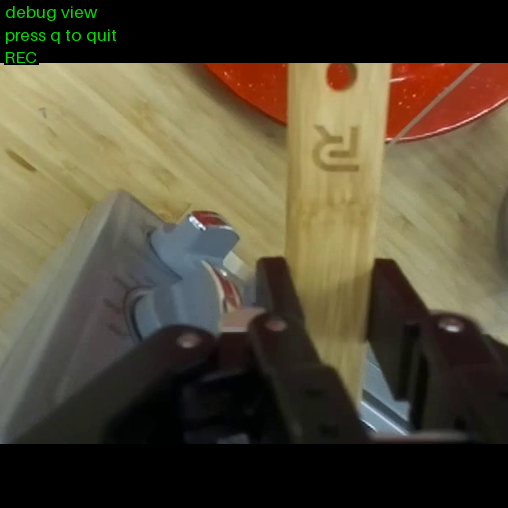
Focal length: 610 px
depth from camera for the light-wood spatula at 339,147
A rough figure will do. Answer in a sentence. Measured from the camera, the light-wood spatula at 339,147 is 15 cm away.
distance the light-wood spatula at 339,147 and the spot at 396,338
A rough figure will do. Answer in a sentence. distance from the light-wood spatula at 339,147 to the spot at 396,338 is roughly 5 cm
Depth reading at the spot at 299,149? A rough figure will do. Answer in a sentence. From the viewpoint of this photo, the spot at 299,149 is 15 cm away.
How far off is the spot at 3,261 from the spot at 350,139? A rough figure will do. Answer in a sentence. The distance separating the spot at 350,139 and the spot at 3,261 is roughly 26 cm.
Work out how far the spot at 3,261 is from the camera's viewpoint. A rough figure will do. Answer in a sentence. The range from the camera to the spot at 3,261 is 35 cm.
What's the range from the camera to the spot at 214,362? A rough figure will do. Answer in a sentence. The range from the camera to the spot at 214,362 is 12 cm.
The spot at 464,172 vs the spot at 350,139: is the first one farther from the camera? yes
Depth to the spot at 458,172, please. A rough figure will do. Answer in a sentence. Looking through the camera, the spot at 458,172 is about 37 cm away.
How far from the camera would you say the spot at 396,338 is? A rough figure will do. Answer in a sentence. The range from the camera to the spot at 396,338 is 15 cm.
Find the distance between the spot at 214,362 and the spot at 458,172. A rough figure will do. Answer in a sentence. The real-world distance between the spot at 214,362 and the spot at 458,172 is approximately 29 cm.
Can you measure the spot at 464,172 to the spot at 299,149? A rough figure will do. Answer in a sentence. The actual distance between the spot at 464,172 and the spot at 299,149 is close to 25 cm.
